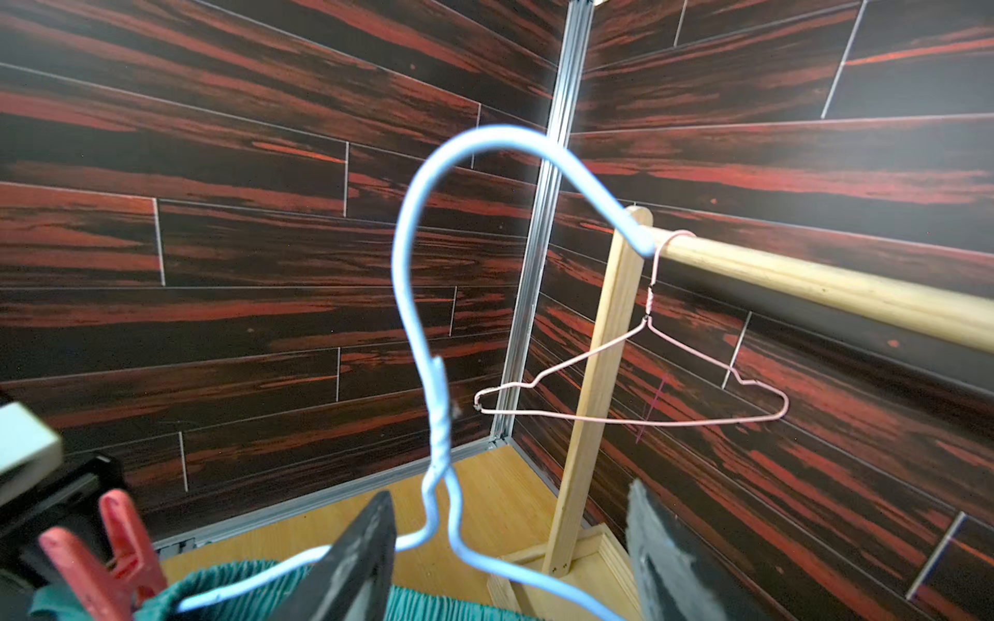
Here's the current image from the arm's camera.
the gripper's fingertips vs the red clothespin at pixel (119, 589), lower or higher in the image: higher
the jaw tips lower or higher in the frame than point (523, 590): higher
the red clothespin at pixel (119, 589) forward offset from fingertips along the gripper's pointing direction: 2.2 cm
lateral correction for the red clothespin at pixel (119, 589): left
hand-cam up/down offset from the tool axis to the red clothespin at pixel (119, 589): down by 8.5 cm
